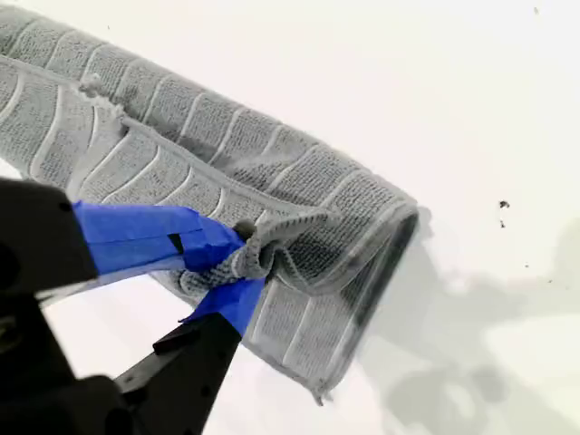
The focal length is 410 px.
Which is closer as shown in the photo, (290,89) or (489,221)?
(489,221)

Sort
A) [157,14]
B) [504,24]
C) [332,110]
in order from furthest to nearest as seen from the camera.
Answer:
[157,14] → [332,110] → [504,24]

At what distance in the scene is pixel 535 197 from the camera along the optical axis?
162mm

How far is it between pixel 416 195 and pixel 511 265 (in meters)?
0.048

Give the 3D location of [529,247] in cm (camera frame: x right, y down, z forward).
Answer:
(9.5, 1.2, 16.6)

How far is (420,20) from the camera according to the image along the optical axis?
17.5cm

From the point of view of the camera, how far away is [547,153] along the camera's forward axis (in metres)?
0.158

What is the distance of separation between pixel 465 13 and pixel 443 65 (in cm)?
2.1

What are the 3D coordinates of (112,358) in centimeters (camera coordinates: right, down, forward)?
(-13.3, 10.5, 30.5)

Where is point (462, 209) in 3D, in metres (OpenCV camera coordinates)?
(0.073, -0.003, 0.176)

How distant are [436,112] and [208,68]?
5.00 inches

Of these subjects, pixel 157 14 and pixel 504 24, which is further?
pixel 157 14

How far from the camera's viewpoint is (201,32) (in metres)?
0.231

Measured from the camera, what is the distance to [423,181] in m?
0.182

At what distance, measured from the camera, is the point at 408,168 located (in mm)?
184

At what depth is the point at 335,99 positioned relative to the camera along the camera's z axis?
0.646 feet

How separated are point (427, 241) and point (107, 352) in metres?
0.250

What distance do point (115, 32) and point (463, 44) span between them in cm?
21.1

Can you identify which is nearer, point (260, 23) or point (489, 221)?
point (489, 221)

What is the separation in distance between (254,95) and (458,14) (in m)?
0.103

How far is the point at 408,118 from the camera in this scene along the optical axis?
182 millimetres

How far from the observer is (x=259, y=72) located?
0.706 feet

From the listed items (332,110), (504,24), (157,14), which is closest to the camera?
(504,24)
